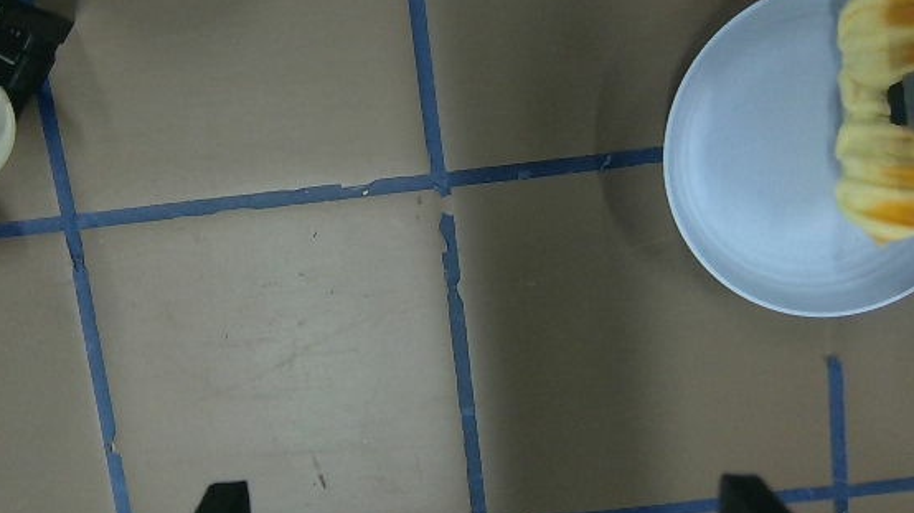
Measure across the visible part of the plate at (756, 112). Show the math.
Real span ≈ 19.2 cm
Opposite edges: (738, 14), (836, 316)
Apparent span = √((836 − 738)² + (316 − 14)²) = 318 px
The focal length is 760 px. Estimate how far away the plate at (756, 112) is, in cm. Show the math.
Depth = focal length × real span ÷ apparent span = 760 × 19.2 ÷ 318 = 45.9 cm
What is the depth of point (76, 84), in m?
0.481
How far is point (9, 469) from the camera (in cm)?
52.1
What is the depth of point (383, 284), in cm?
49.6
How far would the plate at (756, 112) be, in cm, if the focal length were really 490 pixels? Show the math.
Depth = focal length × real span ÷ apparent span = 490 × 19.2 ÷ 318 = 29.6 cm
